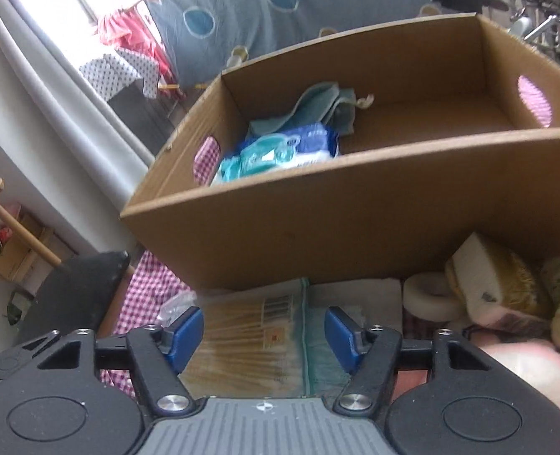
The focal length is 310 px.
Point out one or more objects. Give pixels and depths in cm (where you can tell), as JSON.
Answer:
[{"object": "sponge", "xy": [493, 275], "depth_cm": 13.0}, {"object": "white ring", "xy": [429, 295]}, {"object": "black chair seat", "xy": [71, 283], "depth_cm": 51.3}, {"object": "blue tissue pack", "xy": [284, 152], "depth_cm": 31.4}]

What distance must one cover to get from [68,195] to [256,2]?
1314 millimetres

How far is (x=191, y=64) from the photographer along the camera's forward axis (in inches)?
67.05

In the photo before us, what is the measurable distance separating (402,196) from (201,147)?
9.48 inches

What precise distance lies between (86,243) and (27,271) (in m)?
0.278

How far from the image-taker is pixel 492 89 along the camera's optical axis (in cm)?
29.2

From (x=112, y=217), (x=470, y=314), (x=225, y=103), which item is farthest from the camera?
(x=112, y=217)

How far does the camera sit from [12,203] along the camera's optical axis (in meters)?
0.964

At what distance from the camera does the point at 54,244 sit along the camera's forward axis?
3.440ft

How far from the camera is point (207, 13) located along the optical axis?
1431mm

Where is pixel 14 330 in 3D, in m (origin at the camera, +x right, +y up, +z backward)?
(-1.140, -0.437, -0.925)

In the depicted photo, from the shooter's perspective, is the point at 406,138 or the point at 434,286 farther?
the point at 406,138

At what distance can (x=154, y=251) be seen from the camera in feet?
0.795

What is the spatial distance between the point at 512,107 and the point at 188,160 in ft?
1.180

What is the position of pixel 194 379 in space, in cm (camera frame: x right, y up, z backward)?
(-6.0, -10.8, -19.8)

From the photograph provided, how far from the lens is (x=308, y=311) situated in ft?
0.723

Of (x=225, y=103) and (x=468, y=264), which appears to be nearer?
(x=468, y=264)

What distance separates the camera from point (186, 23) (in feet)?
4.884
